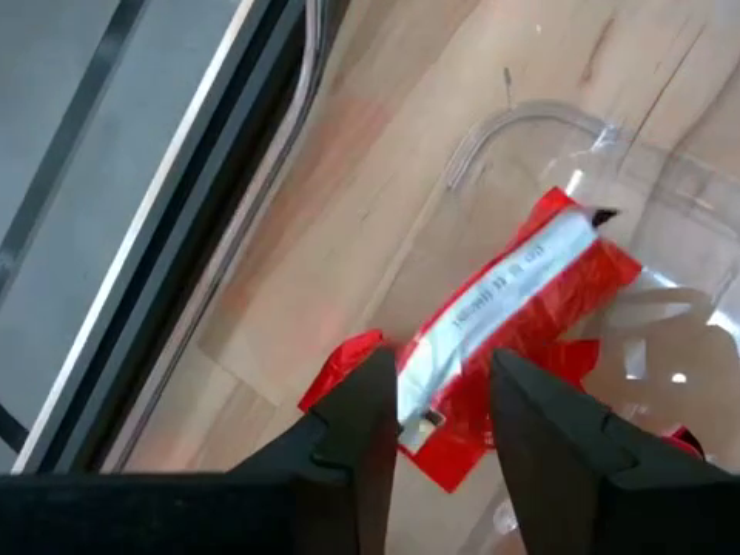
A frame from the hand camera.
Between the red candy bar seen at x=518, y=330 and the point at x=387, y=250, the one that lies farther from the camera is the point at x=387, y=250.
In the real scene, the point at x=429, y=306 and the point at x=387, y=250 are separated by 1.0 inches, point to point.
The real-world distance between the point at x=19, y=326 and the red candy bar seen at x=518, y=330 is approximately 58.5 inches.
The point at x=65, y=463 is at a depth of 7.8 inches.
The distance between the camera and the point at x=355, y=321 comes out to 7.0 inches.
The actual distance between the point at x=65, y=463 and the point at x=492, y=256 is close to 7.1 inches.
